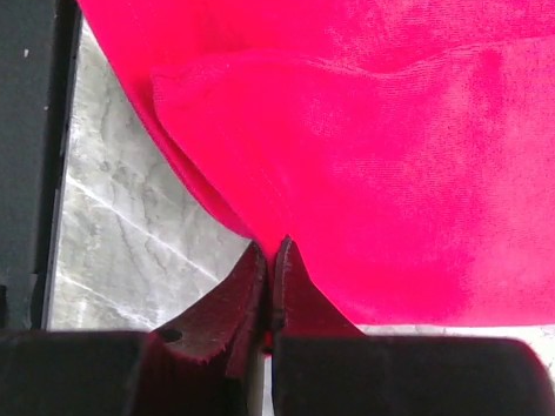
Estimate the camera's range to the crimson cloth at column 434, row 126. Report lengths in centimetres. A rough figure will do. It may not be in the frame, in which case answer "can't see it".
15

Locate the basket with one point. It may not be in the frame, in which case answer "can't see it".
can't see it

